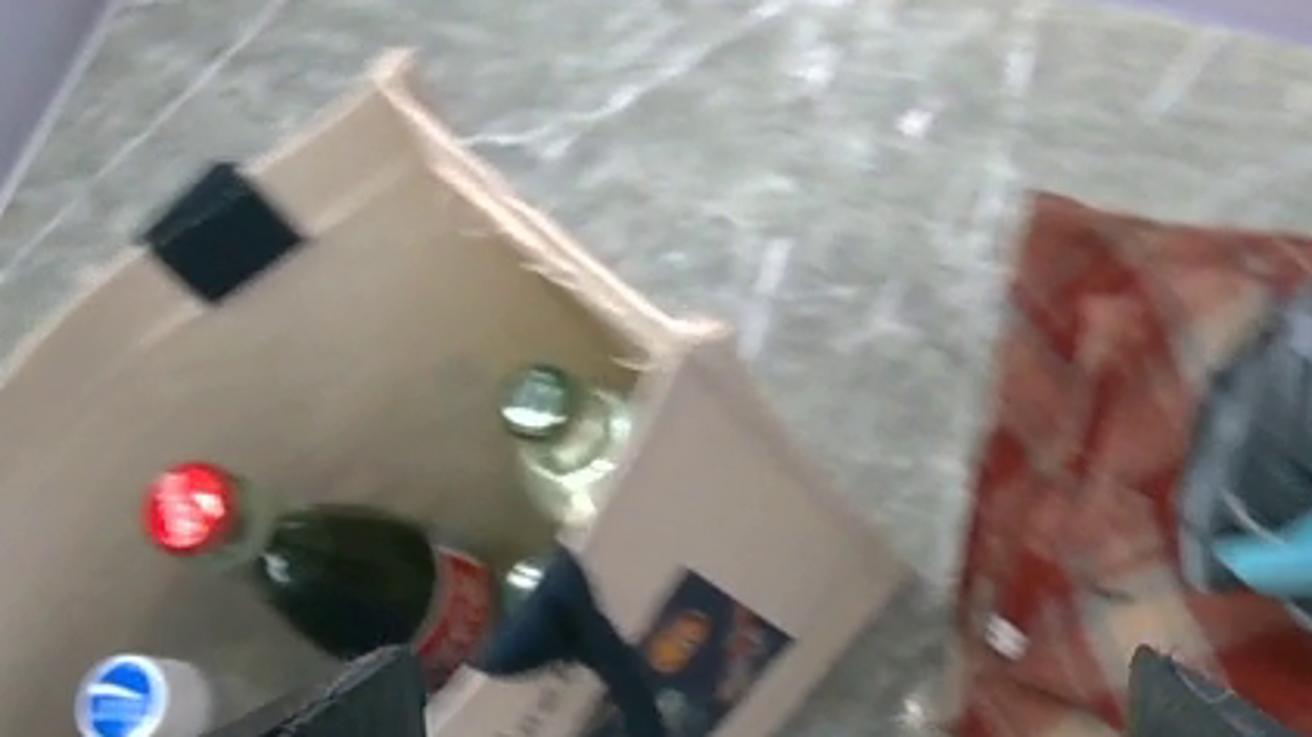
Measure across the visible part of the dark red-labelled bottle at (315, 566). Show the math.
True span ≈ 4.1 cm
Endpoints: (295, 626), (337, 505)
Apparent span = √((337 - 295)² + (626 - 505)²) = 128 px
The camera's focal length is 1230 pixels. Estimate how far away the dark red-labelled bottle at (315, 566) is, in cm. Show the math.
Depth = focal length · true span / apparent span = 1230 · 4.1 / 128 = 39.4 cm
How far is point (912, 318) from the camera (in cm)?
57.7
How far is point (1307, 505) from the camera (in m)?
0.336
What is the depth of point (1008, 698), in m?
0.495
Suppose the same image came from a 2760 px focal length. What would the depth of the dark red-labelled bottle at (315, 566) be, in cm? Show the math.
Depth = focal length · true span / apparent span = 2760 · 4.1 / 128 = 88.4 cm
